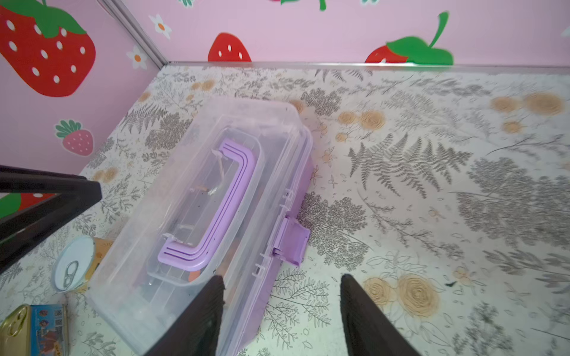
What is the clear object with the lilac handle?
A plastic storage box
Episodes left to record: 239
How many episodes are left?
There are 239 episodes left to record.
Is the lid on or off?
On
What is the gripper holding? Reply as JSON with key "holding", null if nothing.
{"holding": null}
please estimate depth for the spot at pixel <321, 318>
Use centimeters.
approx. 23.5 centimetres
